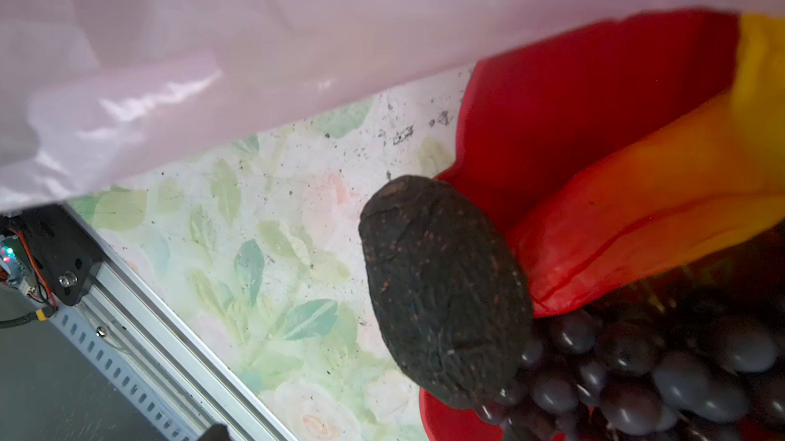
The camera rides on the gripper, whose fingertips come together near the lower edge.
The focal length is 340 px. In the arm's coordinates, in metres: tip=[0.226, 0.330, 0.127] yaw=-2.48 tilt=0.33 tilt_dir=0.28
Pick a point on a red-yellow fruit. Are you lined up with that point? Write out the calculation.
Red-yellow fruit: pixel (678, 179)
Where the gripper would land: (395, 363)
Gap right in the picture ≈ 0.086 m
Gap up in the picture ≈ 0.061 m
Picture right, in the arm's axes = (cos(yaw), sin(yaw)) = (cos(-2.48), sin(-2.48)) = (-0.789, -0.614)
Picture up, in the arm's axes = (-sin(yaw), cos(yaw)) = (0.614, -0.789)
Move = gap right × picture right + gap up × picture up = 0.086 × (-0.789, -0.614) + 0.061 × (0.614, -0.789) = (-0.030, -0.101) m
New position = tip + move = (0.226, 0.330) + (-0.030, -0.101) = (0.196, 0.229) m
Distance to move = √((-0.030)² + (-0.101)²) = 0.105 m
Lined up (within 0.02 m)? 0.105 ≥ 0.02, so no
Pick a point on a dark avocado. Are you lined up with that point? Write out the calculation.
Dark avocado: pixel (442, 290)
Where the gripper would land: (395, 363)
Gap right in the picture ≈ 0.015 m
Gap up in the picture ≈ 0.034 m
Picture right, in the arm's axes = (cos(yaw), sin(yaw)) = (cos(-2.48), sin(-2.48)) = (-0.789, -0.614)
Picture up, in the arm's axes = (-sin(yaw), cos(yaw)) = (0.614, -0.789)
Move = gap right × picture right + gap up × picture up = 0.015 × (-0.789, -0.614) + 0.034 × (0.614, -0.789) = (0.009, -0.036) m
New position = tip + move = (0.226, 0.330) + (0.009, -0.036) = (0.235, 0.294) m
Distance to move = √(0.009² + (-0.036)²) = 0.037 m
Lined up (within 0.02 m)? 0.037 ≥ 0.02, so no
